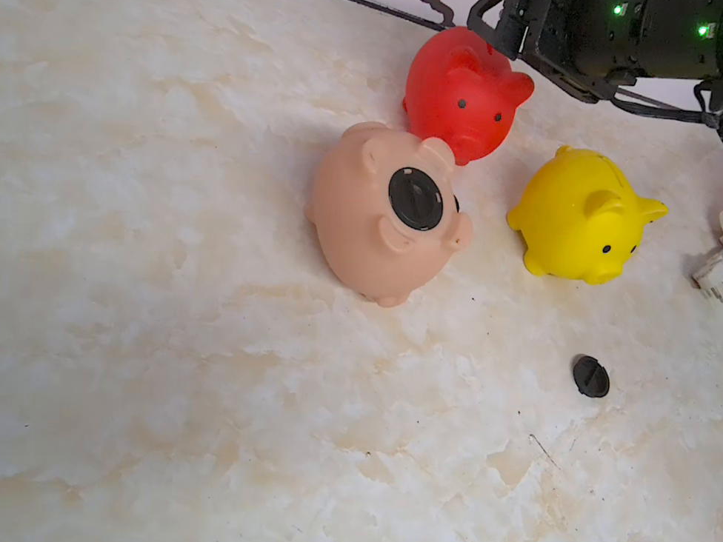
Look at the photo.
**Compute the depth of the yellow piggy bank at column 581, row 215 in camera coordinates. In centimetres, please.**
42.7 cm

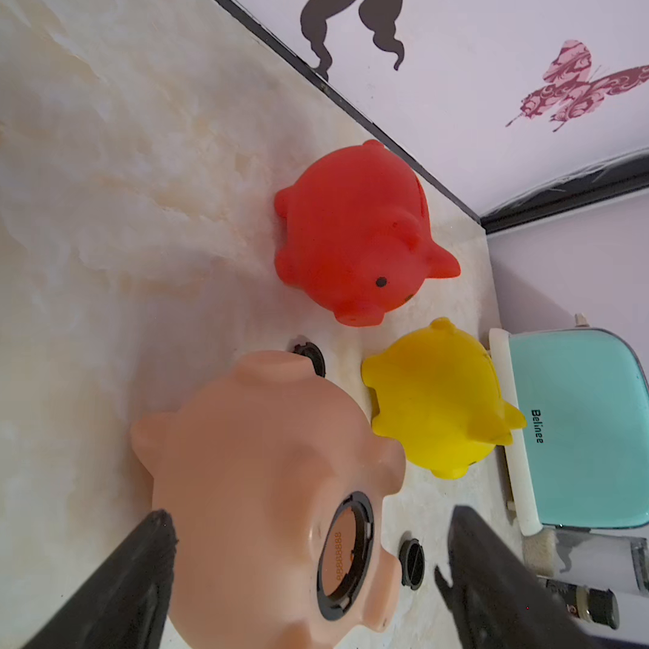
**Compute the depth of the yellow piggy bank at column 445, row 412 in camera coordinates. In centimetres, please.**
31.5 cm

